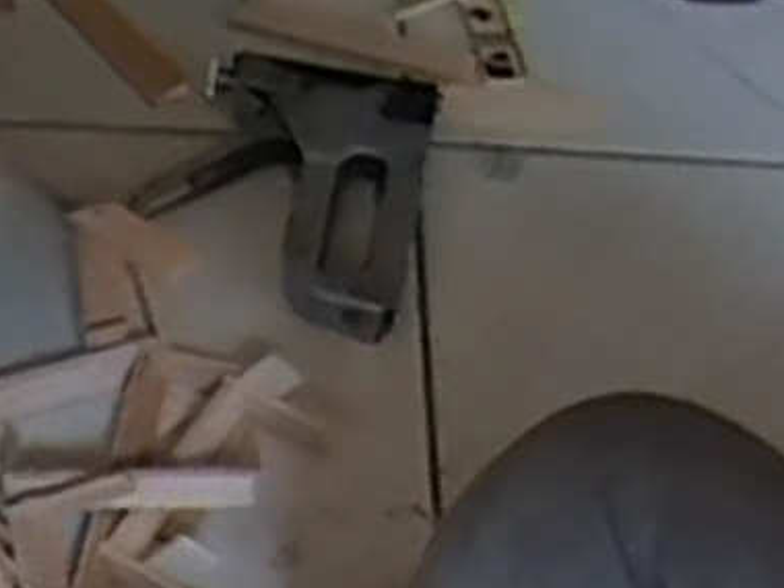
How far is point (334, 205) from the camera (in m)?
0.783
